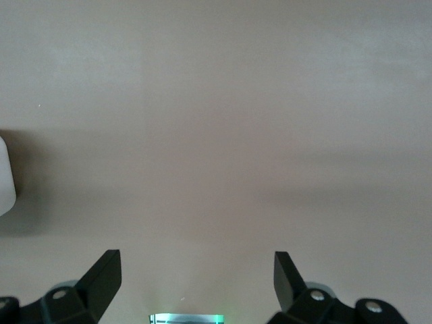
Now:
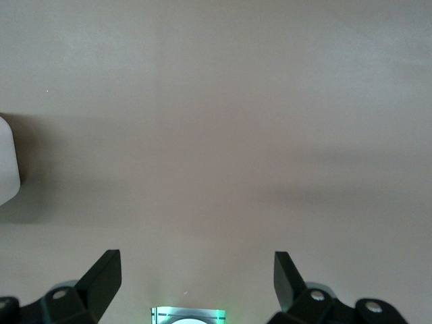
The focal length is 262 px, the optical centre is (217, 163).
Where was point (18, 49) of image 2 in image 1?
[10, 67]
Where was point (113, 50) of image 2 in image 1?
[101, 64]
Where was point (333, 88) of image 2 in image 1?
[317, 91]
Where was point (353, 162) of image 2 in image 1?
[341, 162]
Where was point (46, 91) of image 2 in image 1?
[38, 106]
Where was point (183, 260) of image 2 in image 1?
[179, 266]
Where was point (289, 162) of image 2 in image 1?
[278, 165]
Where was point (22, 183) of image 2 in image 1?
[18, 197]
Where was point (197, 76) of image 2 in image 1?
[183, 85]
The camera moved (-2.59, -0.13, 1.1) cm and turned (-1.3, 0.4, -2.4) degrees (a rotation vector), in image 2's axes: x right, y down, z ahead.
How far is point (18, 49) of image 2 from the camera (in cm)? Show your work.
Same point in image 1: (10, 67)
Lens distortion: small
Without the rotation = (10, 67) rotated by (1.3, -0.4, 2.4) degrees = (10, 51)
Parallax in x = 10 - 18 = -8 px, too small to triangulate
Estimated depth: about 50.6 cm
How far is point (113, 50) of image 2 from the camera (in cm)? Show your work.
Same point in image 1: (101, 64)
Lens distortion: small
Without the rotation = (101, 64) rotated by (1.3, -0.4, 2.4) degrees = (102, 52)
Parallax in x = 102 - 113 = -11 px
Pixels from centre = 102 - 217 = -115 px
Depth = (focal length * move right - pixels from centre * move ahead) / parallax = (262 * (-2.59) - (-115) * 1.1) / (-11) = (-678.58 - (-126.5)) / (-11) = -552.08 / (-11) = 50.2 cm
